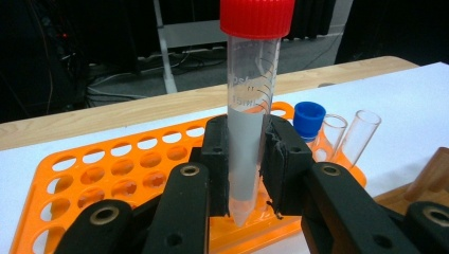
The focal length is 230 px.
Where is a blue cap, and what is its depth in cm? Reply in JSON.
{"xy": [309, 110], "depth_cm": 12.6}
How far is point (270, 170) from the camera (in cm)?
8.3
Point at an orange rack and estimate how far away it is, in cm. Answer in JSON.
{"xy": [118, 168], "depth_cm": 19.0}
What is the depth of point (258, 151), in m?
0.084
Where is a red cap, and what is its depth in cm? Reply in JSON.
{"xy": [253, 18], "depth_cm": 5.4}
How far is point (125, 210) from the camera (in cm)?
6.0
